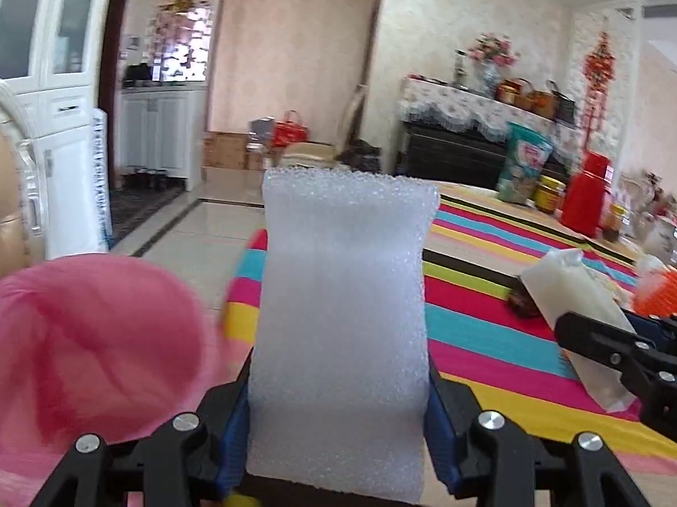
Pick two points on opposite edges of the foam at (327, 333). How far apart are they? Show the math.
Actual size ~ 5.1 cm
Endpoints: (257, 329), (427, 339)
Apparent size = sqrt((427 - 257)**2 + (339 - 329)**2) = 170 px
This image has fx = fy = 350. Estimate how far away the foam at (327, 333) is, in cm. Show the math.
Distance = focal length * actual size / apparent size = 350 * 5.1 / 170 = 10.5 cm
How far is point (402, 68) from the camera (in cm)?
238.0
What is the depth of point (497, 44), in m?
2.05
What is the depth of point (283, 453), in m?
0.09
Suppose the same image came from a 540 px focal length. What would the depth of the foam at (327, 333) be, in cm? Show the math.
Distance = focal length * actual size / apparent size = 540 * 5.1 / 170 = 16.2 cm
